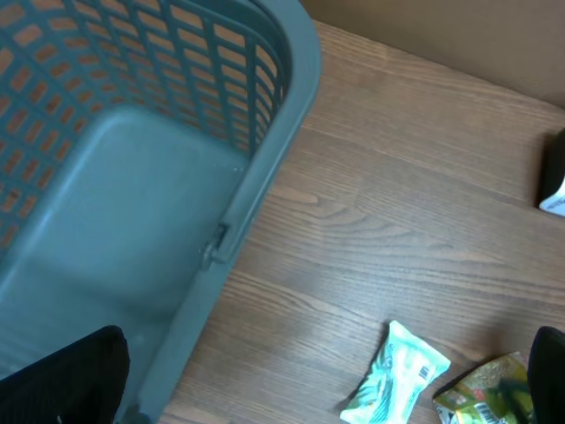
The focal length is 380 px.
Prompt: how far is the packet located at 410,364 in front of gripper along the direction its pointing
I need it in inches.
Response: 9.7

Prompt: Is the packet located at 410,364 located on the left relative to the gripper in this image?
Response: No.

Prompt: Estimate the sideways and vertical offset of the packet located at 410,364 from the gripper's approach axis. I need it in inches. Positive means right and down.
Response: [4.0, 10.9]

